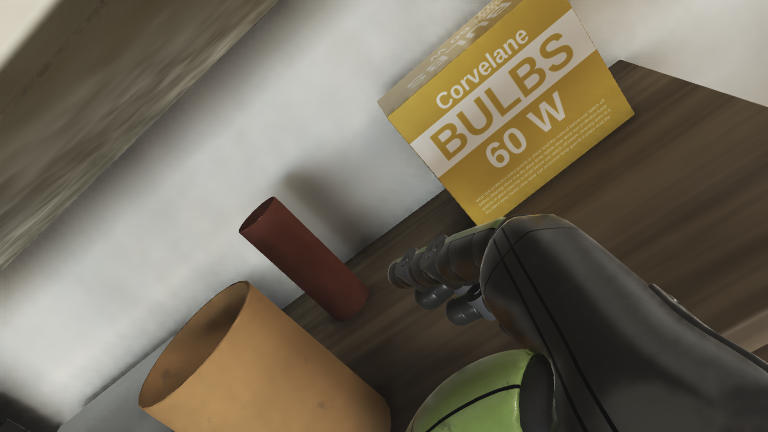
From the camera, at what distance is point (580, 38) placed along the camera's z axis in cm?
30.3

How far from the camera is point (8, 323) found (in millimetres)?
499

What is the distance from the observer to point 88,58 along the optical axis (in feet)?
0.401

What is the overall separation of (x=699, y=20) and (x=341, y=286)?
35.9 centimetres

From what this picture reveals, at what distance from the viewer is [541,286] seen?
10.6 centimetres

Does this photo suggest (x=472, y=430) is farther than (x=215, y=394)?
No

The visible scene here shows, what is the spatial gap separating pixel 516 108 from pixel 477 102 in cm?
2.7

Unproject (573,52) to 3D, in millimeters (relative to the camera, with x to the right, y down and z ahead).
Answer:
(120, -104, 306)

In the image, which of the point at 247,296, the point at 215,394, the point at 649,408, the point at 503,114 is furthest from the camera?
the point at 503,114

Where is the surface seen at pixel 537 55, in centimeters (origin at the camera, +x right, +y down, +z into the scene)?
(9.7, -10.1, 30.4)

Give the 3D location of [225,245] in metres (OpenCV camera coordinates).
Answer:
(-0.153, 0.029, 0.467)

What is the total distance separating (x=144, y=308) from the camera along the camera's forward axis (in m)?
0.496

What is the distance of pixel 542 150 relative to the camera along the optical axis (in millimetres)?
329

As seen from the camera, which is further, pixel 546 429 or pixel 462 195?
pixel 462 195

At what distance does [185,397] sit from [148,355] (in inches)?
14.37

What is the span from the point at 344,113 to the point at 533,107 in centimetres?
16.4

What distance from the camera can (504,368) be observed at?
0.096 metres

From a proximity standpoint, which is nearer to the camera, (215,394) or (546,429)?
(546,429)

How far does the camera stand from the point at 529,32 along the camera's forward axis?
0.979 feet

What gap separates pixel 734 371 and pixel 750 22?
441 mm

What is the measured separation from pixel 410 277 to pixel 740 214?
0.500ft

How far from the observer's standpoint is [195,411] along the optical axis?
0.697ft

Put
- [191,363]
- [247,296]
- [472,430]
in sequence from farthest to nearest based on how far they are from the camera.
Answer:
[191,363]
[247,296]
[472,430]
